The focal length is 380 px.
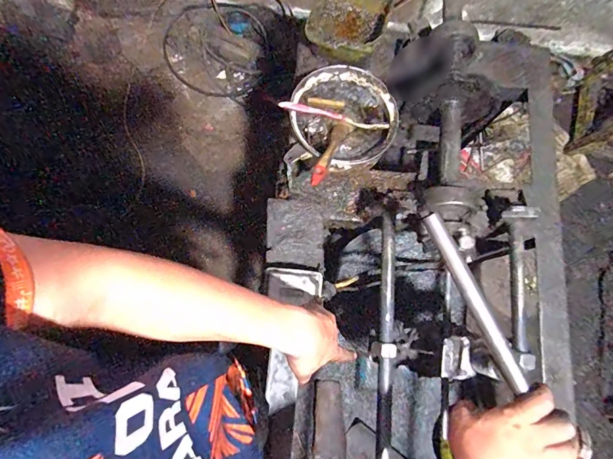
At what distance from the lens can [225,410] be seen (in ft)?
1.259

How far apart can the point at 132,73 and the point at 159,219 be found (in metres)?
0.576

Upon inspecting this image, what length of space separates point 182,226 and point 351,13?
0.949 meters

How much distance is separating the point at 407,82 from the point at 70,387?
2.321 ft

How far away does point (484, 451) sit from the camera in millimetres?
377

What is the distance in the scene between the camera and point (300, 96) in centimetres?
64.6

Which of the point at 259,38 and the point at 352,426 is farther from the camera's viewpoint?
the point at 259,38

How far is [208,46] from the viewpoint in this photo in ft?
4.874

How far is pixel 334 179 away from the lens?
2.236 ft

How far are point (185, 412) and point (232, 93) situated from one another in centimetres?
135.2

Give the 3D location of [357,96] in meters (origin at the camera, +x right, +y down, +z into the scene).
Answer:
(0.090, -0.233, 0.673)

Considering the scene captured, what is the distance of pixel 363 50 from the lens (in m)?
0.673

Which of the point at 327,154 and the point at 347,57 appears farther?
the point at 347,57

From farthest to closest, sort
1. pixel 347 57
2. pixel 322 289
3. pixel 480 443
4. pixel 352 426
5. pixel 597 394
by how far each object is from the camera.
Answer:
pixel 597 394 > pixel 352 426 > pixel 347 57 > pixel 322 289 > pixel 480 443

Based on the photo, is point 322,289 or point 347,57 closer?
point 322,289

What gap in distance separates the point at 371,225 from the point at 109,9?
1.411 m

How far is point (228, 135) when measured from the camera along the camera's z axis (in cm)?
146.3

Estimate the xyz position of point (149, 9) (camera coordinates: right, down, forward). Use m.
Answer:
(-0.623, -0.874, 1.521)

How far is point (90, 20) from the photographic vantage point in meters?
1.500

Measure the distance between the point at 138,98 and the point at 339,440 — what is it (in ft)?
4.431

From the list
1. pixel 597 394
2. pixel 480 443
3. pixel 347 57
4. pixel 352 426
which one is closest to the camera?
pixel 480 443

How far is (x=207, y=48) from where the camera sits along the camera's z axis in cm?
148.8

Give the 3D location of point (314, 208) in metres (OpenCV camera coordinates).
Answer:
(0.014, -0.035, 0.650)
